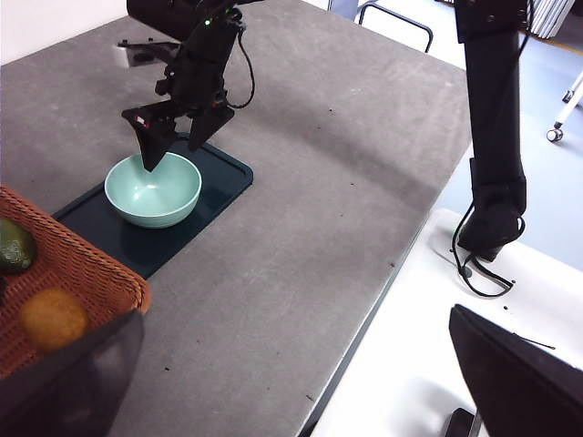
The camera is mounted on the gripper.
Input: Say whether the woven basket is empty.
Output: No, the basket has produce in it.
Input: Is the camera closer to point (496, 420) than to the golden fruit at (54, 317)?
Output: Yes.
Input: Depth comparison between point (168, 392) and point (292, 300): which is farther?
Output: Point (292, 300).
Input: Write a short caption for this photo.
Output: A black robot arm reaches toward a mint-green bowl on a dark tray, beside a basket of produce on a grey table.
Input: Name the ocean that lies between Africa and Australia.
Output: The Indian Ocean lies between Africa and Australia.
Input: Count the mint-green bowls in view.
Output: One bowl
